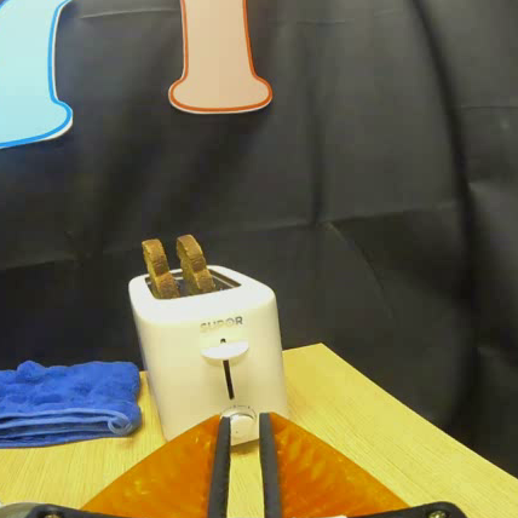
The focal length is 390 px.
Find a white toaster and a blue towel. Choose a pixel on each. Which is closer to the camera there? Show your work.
White toaster: at (208, 333), depth ≈ 30.0 cm
Blue towel: at (36, 406), depth ≈ 35.2 cm
Depths: 30.0 < 35.2
Answer: white toaster
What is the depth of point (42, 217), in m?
0.461
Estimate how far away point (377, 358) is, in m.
0.560
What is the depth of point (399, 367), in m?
0.542
